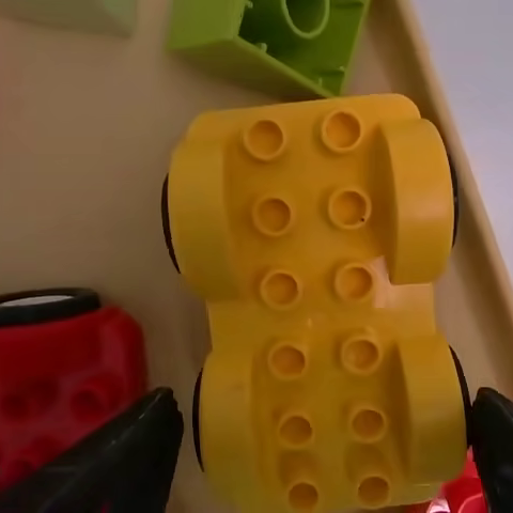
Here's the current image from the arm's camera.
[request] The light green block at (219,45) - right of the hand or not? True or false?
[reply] False
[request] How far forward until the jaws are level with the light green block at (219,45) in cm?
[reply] 2.5 centimeters
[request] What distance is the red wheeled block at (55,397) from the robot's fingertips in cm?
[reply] 6.2 centimeters
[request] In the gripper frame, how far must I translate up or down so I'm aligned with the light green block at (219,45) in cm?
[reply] Up by 7.5 centimeters
